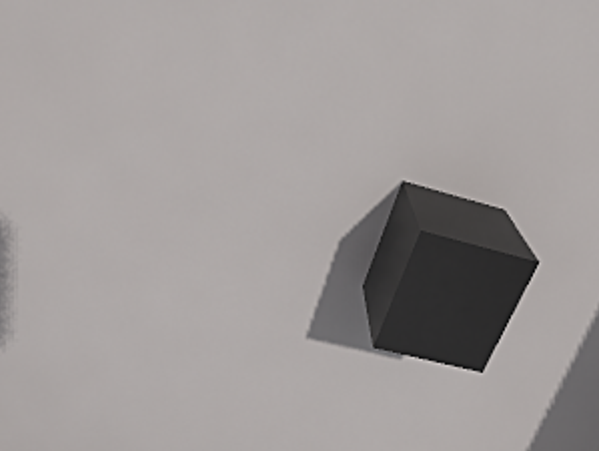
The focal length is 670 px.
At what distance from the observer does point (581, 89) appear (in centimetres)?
12.8

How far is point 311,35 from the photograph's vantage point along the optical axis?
4.91 inches

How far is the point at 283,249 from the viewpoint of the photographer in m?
0.143

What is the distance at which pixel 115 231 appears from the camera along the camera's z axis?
0.141 m

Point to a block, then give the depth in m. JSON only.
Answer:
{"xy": [445, 277], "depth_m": 0.119}

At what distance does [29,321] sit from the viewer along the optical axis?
0.150 metres

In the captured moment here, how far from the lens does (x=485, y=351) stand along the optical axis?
12.6 centimetres

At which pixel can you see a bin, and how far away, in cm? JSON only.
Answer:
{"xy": [181, 203], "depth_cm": 13.8}
